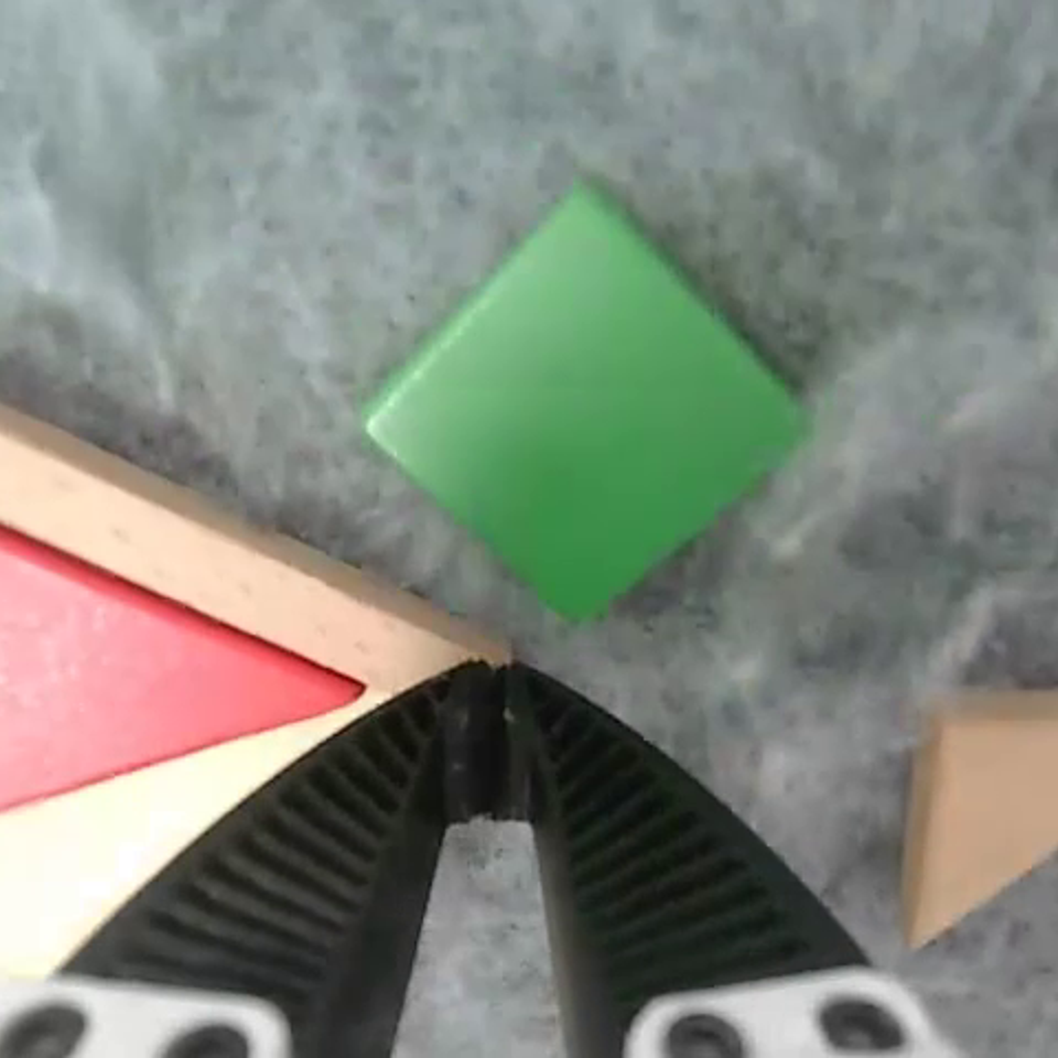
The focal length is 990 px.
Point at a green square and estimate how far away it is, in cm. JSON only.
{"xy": [589, 430], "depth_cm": 10.6}
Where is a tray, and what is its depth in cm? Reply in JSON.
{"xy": [117, 519], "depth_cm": 11.3}
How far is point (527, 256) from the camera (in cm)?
9.9
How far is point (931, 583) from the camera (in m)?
0.12
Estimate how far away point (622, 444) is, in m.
0.11
